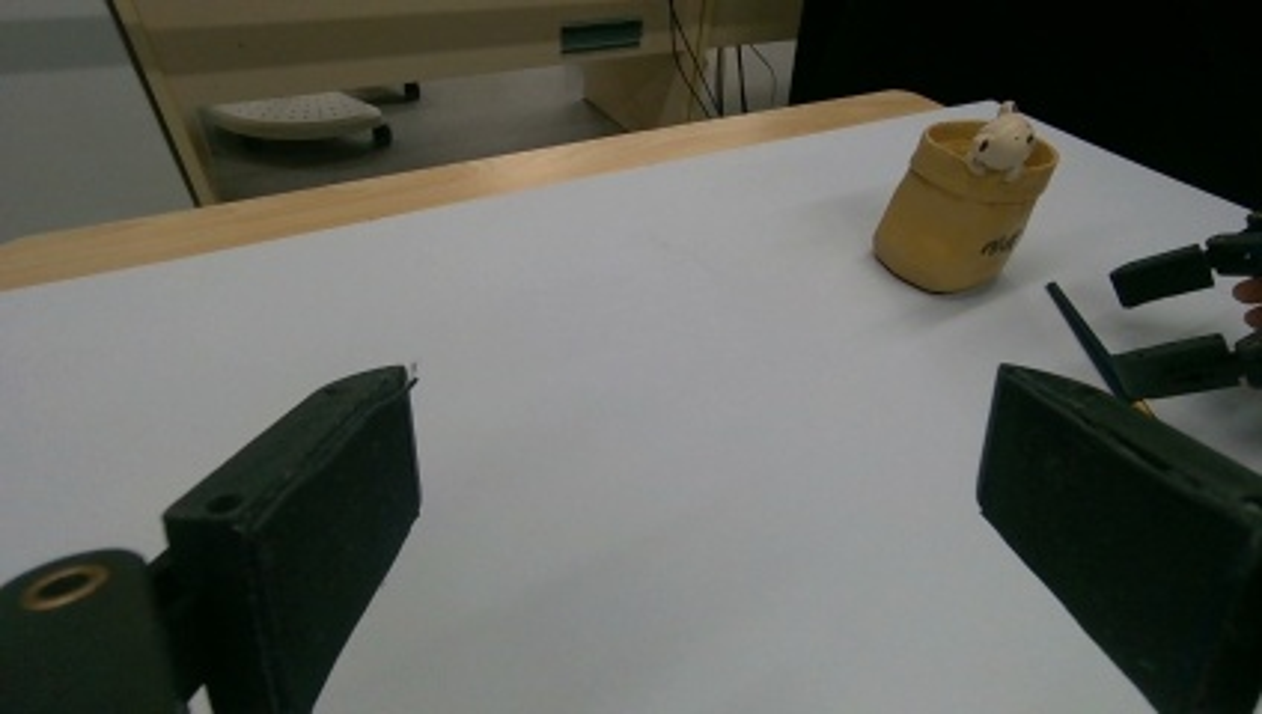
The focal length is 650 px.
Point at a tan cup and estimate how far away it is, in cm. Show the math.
Position in the image: (956, 212)
Opposite edges: (905, 177), (1023, 234)
Apparent size = sqrt((1023 - 905)**2 + (234 - 177)**2) = 131 px
Real size ~ 7.3 cm
Depth = focal length * real size / apparent size = 650 * 7.3 / 131 = 36.2 cm
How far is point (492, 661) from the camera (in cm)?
20.2
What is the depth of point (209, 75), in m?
1.16
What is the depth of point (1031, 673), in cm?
21.1
